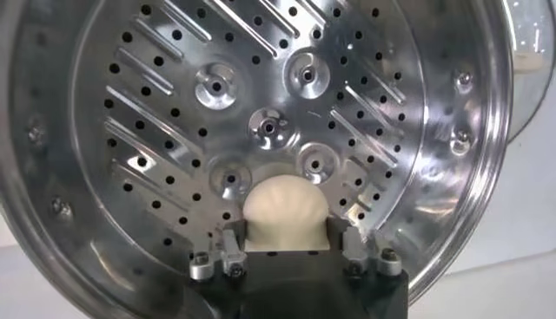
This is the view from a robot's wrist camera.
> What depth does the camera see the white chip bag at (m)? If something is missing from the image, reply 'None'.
None
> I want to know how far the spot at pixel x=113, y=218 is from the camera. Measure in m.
0.206
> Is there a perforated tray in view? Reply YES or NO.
YES
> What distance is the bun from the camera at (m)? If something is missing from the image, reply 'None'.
0.230
